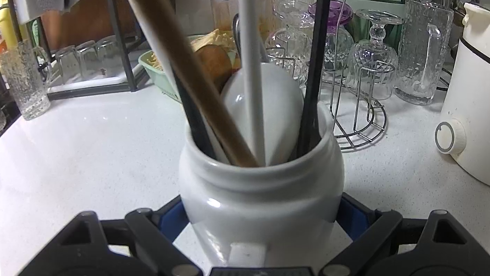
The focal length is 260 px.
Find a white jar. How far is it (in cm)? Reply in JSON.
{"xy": [274, 215], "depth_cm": 8.6}
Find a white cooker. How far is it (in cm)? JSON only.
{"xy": [474, 125], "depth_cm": 20.1}
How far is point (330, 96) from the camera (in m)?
0.351
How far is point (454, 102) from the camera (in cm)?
23.4
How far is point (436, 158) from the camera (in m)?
0.252
